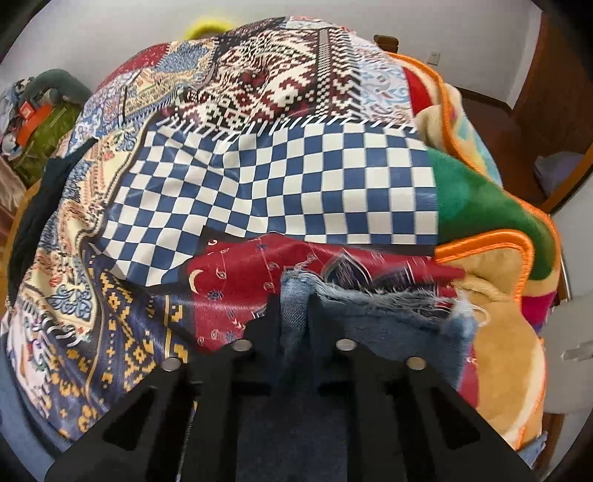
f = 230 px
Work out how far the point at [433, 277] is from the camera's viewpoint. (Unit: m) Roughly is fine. 0.10 m
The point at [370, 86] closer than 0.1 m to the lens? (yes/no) no
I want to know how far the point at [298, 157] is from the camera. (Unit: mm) 169 mm
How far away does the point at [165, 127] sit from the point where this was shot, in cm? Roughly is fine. 17 cm
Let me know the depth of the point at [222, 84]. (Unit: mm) 227 mm
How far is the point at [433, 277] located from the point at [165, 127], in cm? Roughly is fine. 25 cm
